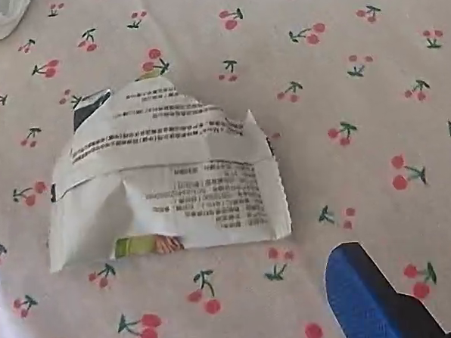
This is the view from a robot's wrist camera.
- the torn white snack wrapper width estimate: 93 mm.
